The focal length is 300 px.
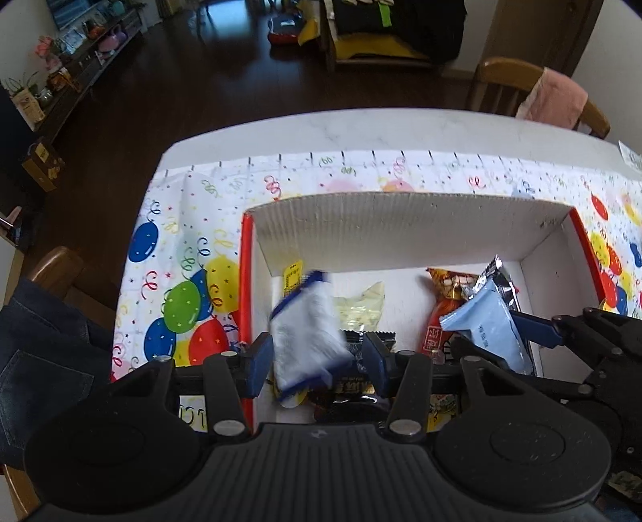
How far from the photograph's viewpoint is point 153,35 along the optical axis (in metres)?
2.416

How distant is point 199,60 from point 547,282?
2.669 m

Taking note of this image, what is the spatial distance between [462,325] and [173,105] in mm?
2085

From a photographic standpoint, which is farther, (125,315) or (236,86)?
(236,86)

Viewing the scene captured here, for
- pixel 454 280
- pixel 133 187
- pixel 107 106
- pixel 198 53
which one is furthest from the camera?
pixel 198 53

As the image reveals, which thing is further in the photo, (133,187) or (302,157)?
(133,187)

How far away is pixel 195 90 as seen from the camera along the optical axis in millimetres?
1666

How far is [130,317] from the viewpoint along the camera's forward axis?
27.1 centimetres

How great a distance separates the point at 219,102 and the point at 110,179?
79.5cm

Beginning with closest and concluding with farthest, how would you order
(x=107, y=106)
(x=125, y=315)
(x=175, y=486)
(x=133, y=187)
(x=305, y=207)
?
1. (x=175, y=486)
2. (x=305, y=207)
3. (x=125, y=315)
4. (x=133, y=187)
5. (x=107, y=106)

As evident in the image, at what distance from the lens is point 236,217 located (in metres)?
0.318

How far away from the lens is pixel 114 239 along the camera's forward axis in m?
1.183

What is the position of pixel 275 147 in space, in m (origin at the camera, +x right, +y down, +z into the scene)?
(-0.055, -0.155, 0.363)

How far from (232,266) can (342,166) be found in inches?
6.89

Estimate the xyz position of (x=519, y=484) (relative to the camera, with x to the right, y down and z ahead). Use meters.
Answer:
(0.037, 0.040, 0.035)

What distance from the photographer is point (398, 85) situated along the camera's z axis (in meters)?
1.562

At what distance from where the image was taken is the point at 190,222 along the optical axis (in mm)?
303

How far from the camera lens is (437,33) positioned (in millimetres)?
1255

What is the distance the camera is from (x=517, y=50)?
56.17 inches

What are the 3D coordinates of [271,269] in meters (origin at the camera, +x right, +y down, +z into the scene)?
(-0.042, 0.002, 0.270)

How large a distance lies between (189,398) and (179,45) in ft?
10.537

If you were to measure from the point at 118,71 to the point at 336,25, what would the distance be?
2313 mm

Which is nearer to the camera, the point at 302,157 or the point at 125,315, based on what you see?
the point at 125,315
